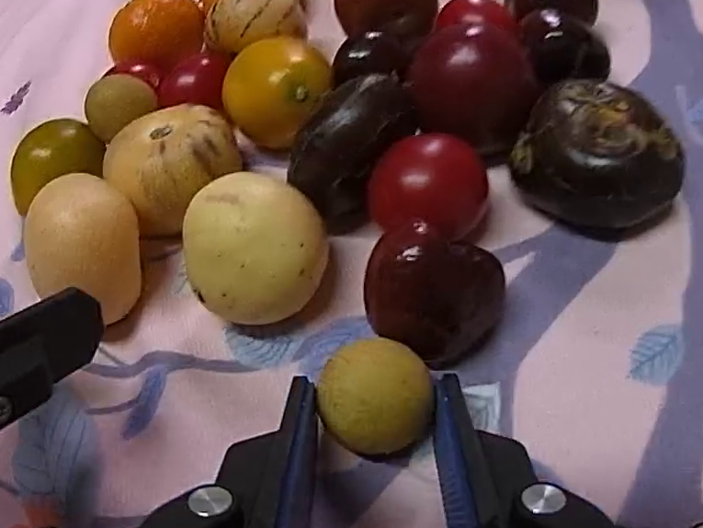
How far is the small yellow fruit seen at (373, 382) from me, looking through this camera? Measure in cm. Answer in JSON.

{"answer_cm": 10.9}

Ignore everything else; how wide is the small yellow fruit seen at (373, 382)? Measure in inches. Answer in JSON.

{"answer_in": 0.9}

